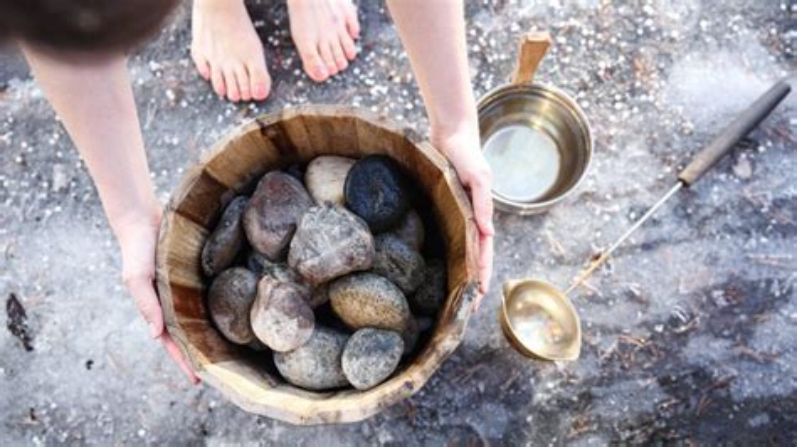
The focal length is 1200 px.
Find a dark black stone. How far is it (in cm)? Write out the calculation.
Pixel: (226, 239)
Opposite edges: (209, 276), (242, 197)
Apparent size = sqrt((242 - 209)^2 + (276 - 197)^2) = 86 px
Actual size: about 9.0 cm
Depth = focal length * actual size / apparent size = 1200 * 9.0 / 86 = 125.6 cm
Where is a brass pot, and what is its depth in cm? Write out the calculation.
Pixel: (533, 136)
Opposite edges: (527, 36), (538, 212)
Apparent size = sqrt((538 - 527)^2 + (212 - 36)^2) = 176 px
Actual size: about 23.3 cm
Depth = focal length * actual size / apparent size = 1200 * 23.3 / 176 = 158.9 cm
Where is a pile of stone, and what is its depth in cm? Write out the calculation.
Pixel: (325, 273)
Opposite edges: (219, 226), (432, 318)
Apparent size = sqrt((432 - 219)^2 + (318 - 226)^2) = 232 px
Actual size: about 24.1 cm
Depth = focal length * actual size / apparent size = 1200 * 24.1 / 232 = 124.7 cm
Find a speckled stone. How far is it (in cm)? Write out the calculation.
Pixel: (274, 214)
Opposite edges: (263, 252), (286, 173)
Apparent size = sqrt((286 - 263)^2 + (252 - 173)^2) = 82 px
Actual size: about 8.6 cm
Depth = focal length * actual size / apparent size = 1200 * 8.6 / 82 = 125.9 cm
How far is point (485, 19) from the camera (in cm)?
166.5
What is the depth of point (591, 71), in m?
1.647
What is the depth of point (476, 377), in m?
1.539
